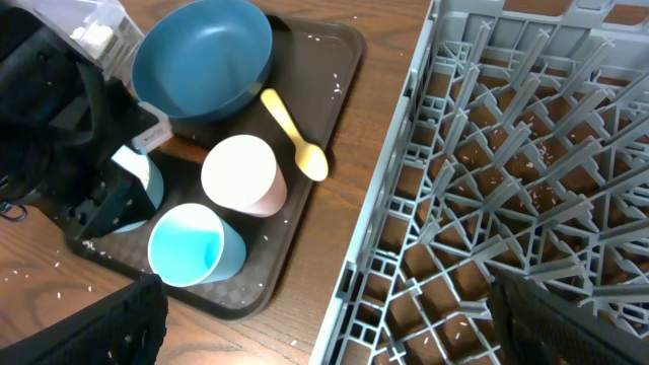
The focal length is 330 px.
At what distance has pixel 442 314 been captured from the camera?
0.323m

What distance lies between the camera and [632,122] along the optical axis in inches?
13.70

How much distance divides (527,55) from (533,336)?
0.385 metres

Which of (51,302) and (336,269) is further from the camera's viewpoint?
(51,302)

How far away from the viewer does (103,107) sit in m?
0.239

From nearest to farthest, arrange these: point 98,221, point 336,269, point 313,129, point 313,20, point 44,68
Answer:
point 44,68, point 98,221, point 336,269, point 313,129, point 313,20

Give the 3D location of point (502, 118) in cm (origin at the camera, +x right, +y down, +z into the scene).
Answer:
(20.4, -7.1, 36.9)

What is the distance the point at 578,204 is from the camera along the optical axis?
267mm

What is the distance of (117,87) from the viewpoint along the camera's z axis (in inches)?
10.84

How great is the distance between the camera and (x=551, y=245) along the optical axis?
32.0 centimetres

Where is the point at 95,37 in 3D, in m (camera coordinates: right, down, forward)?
(-0.304, -0.194, 0.439)

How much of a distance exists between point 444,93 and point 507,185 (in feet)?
0.480

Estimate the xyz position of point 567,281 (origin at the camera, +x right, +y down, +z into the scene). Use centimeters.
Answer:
(23.3, 9.5, 30.8)

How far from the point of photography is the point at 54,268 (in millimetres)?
417

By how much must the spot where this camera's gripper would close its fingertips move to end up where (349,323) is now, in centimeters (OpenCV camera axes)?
(2.8, 10.6, 22.9)

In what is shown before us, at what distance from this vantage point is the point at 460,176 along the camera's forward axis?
361 mm

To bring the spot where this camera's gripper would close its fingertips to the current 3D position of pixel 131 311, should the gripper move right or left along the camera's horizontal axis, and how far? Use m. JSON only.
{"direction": "left", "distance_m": 0.047}

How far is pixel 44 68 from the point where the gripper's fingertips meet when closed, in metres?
0.230

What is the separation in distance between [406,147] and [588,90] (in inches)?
8.46

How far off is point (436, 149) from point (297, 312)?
23.9cm

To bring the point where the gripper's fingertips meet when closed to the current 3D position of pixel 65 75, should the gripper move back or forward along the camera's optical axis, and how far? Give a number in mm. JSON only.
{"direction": "forward", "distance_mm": 118}

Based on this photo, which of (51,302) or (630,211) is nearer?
(630,211)

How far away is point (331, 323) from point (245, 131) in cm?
27.9

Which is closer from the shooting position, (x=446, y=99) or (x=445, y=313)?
(x=445, y=313)

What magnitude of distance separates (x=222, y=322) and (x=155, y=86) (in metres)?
0.331

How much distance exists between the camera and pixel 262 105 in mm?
448

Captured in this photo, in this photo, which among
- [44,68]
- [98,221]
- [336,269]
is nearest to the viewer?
[44,68]
